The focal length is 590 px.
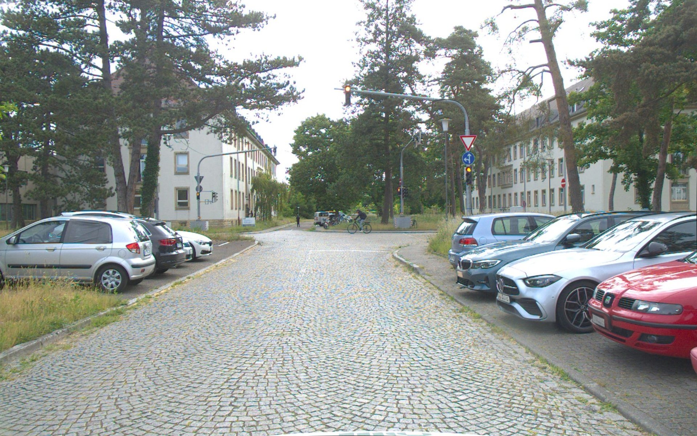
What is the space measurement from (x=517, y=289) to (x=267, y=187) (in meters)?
72.9

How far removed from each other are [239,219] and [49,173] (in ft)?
73.0

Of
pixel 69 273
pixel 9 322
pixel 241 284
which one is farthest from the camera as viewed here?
pixel 241 284

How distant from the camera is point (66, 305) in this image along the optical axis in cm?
908

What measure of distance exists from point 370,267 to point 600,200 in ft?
174

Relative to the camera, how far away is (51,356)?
687 cm

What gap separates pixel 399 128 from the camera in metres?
51.0

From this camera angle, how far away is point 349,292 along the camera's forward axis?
11416 mm

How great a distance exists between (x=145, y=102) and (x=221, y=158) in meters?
31.8

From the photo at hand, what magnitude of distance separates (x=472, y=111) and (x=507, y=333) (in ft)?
137

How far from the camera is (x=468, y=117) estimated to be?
4655 cm

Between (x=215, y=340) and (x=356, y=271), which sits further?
(x=356, y=271)

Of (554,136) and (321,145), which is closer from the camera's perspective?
(554,136)

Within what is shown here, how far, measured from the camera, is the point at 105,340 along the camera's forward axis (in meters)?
7.70

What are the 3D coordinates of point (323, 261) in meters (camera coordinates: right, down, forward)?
(-0.99, 1.47, 19.36)

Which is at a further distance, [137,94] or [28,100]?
[137,94]

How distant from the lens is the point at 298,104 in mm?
36193

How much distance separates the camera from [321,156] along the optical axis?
224ft

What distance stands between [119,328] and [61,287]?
6.02ft

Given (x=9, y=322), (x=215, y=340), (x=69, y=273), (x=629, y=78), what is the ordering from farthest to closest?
(x=629, y=78), (x=69, y=273), (x=9, y=322), (x=215, y=340)

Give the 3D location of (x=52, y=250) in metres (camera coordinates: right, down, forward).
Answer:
(-6.06, 0.69, 11.77)

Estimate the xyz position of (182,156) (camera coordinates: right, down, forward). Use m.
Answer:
(-17.74, -5.68, 60.63)

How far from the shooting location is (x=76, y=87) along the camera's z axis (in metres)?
29.7
